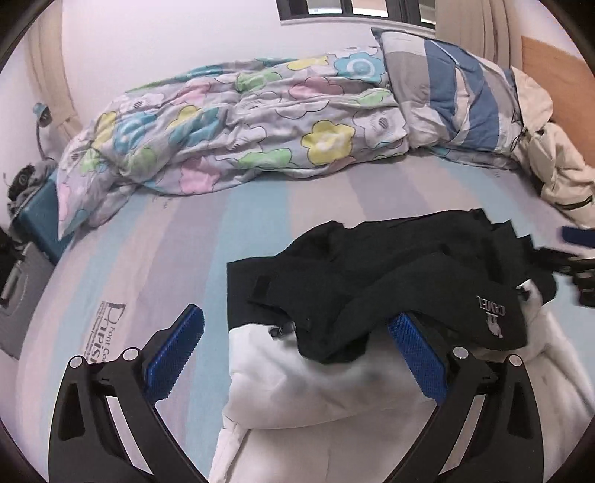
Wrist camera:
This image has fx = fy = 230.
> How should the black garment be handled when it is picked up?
It should be grasped gently by a fold of fabric and lifted slowly so that it does not snag or drag the white fabric beneath it.
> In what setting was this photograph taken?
The photograph shows a bedroom, with a bed covered by a striped sheet.
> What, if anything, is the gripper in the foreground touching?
Apparently the black garment, with its right finger
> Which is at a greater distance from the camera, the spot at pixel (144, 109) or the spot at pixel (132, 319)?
The spot at pixel (144, 109).
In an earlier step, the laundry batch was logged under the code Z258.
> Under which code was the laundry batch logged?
Z258
